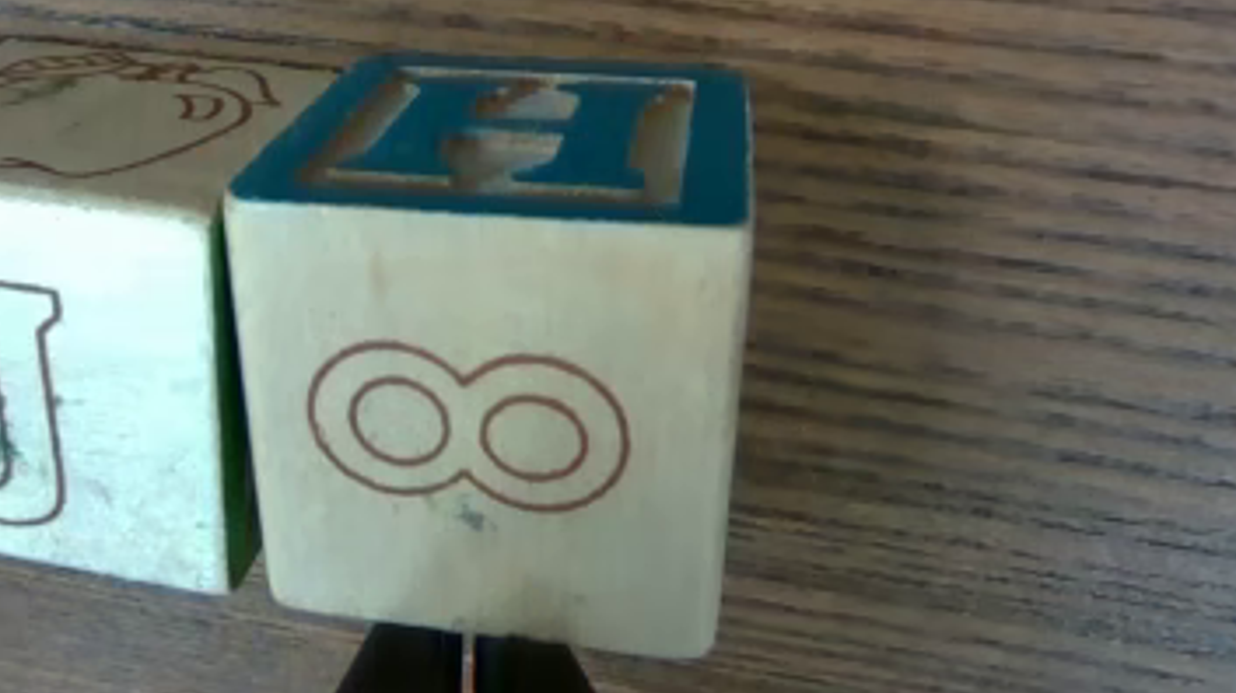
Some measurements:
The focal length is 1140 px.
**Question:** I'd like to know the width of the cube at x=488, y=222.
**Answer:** approx. 2.9cm

